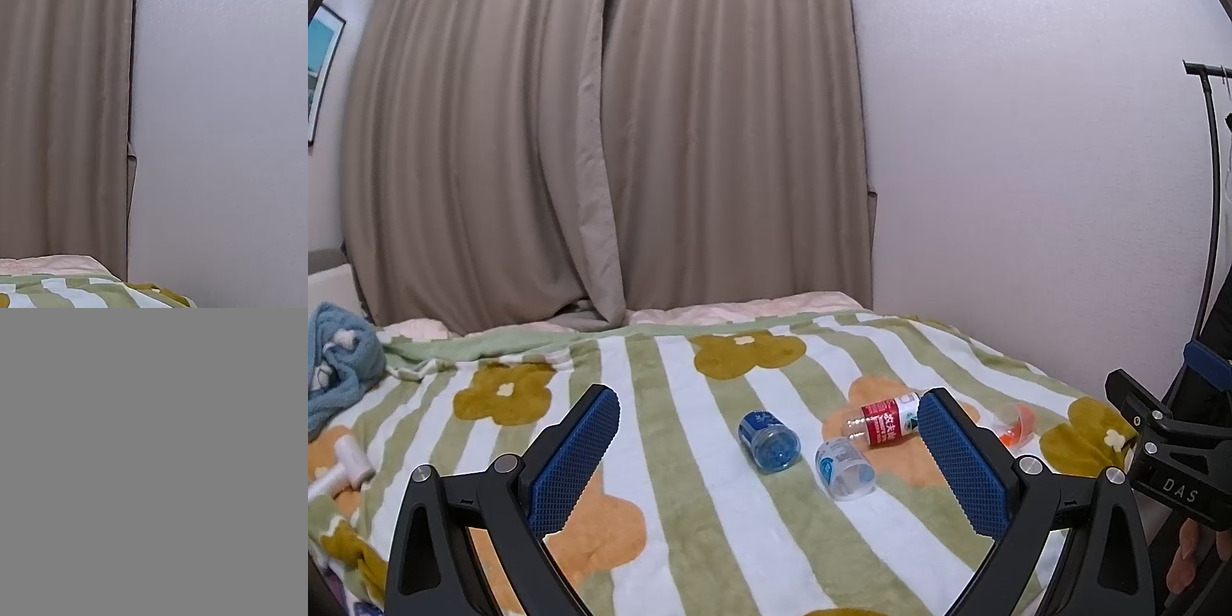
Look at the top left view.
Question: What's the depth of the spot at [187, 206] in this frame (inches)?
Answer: roughly 41.6in

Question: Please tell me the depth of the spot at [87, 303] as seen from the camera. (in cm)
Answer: roughly 66.4cm

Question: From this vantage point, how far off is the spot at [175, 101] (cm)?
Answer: roughly 116.3cm

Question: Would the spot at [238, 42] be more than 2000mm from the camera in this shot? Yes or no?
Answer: no

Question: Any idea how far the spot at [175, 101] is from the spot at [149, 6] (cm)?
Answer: roughly 48.0cm

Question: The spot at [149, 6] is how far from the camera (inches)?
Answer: roughly 53.7in

